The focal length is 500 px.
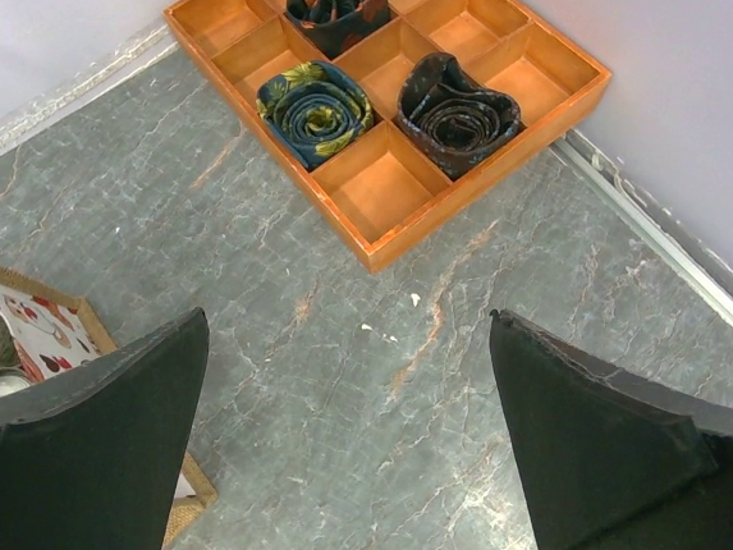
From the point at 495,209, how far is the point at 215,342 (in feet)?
0.880

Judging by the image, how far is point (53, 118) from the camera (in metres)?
0.513

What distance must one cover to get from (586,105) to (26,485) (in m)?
0.477

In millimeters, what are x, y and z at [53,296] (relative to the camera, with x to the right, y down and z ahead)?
(-254, 17, 395)

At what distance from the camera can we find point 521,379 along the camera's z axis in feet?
0.397

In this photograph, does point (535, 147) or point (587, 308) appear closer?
point (587, 308)

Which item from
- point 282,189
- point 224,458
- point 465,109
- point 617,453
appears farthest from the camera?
point 282,189

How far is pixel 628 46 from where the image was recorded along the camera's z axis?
1.310 ft

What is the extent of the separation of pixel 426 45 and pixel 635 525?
0.458 meters

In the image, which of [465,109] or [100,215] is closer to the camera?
[465,109]

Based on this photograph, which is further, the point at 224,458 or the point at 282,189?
the point at 282,189

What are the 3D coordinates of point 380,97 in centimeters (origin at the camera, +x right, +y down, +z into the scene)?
(1.3, -17.2, 48.2)

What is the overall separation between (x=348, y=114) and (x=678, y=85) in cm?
26.0

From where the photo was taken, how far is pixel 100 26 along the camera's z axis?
0.486 m

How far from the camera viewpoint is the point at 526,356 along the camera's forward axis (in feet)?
0.385

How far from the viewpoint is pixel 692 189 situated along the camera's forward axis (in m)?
0.435

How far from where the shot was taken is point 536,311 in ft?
1.336

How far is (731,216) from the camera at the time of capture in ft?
1.371

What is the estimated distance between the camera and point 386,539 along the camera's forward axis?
1.182 feet

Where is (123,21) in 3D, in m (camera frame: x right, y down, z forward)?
(-0.248, -0.259, 0.496)

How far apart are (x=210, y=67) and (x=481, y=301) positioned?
32.8 centimetres

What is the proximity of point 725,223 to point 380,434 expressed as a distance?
1.115ft

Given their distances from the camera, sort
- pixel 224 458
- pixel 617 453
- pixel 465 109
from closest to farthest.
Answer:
pixel 617 453 → pixel 224 458 → pixel 465 109
